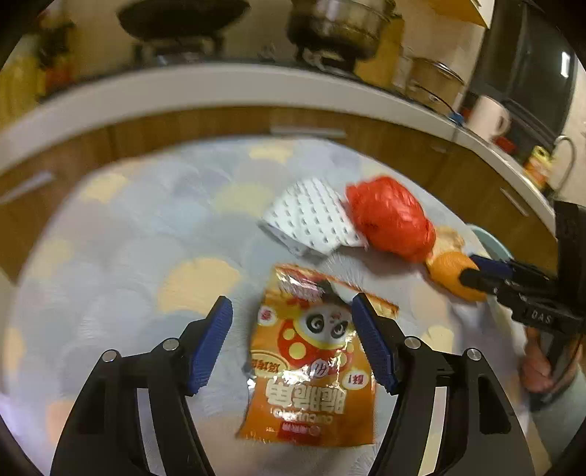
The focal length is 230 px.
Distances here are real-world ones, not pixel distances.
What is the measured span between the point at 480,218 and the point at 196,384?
99.5 centimetres

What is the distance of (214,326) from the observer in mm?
88

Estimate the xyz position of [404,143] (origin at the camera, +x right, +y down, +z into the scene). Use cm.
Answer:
(27.0, -23.1, 46.8)

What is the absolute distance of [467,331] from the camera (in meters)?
0.156

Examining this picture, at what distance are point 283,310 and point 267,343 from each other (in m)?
0.021

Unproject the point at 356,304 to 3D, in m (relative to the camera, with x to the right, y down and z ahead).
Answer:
(0.031, 0.033, 0.106)

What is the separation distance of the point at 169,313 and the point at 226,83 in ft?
0.849

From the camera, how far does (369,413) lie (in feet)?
0.331

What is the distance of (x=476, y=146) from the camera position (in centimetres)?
60.0

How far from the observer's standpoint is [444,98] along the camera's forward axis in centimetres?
67.5

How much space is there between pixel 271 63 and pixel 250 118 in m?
0.117

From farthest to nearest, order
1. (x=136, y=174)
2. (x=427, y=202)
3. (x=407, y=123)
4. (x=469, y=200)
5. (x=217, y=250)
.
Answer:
(x=469, y=200), (x=407, y=123), (x=427, y=202), (x=136, y=174), (x=217, y=250)

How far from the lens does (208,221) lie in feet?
0.569

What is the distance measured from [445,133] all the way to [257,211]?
24.27 inches

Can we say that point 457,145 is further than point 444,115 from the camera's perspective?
No

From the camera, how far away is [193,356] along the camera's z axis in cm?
6.7

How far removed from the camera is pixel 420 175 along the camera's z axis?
2.001ft

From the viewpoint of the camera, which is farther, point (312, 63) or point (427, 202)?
point (312, 63)

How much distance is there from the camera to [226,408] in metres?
0.092

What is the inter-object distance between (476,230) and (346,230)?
463 millimetres

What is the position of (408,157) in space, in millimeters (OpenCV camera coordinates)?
(303, -213, 516)

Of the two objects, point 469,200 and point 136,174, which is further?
point 469,200

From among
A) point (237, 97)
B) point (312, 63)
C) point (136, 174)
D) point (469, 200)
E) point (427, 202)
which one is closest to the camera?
point (136, 174)
